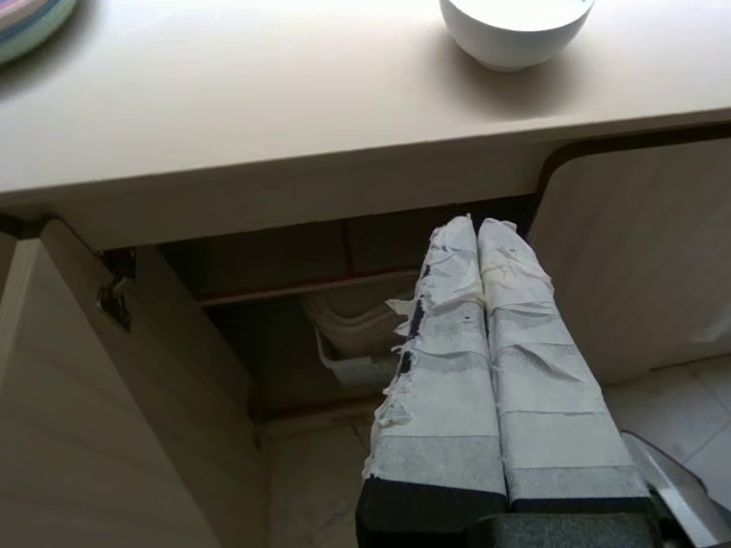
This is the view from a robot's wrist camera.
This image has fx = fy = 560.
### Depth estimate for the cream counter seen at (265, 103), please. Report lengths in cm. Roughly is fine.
Seen from the camera, the cream counter seen at (265, 103) lies at a depth of 43 cm.

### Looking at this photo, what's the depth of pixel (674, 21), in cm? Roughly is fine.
In this image, the depth of pixel (674, 21) is roughly 47 cm.

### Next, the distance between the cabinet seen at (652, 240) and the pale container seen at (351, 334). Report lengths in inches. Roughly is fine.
The distance of the cabinet seen at (652, 240) from the pale container seen at (351, 334) is about 20 in.

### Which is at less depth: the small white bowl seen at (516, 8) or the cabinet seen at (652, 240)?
Looking at the small white bowl seen at (516, 8) and the cabinet seen at (652, 240), what sits nearer the lens is the small white bowl.

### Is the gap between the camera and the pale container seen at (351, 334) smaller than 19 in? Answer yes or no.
no

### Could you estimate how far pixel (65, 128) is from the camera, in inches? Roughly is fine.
The distance from the camera to pixel (65, 128) is 17 in.

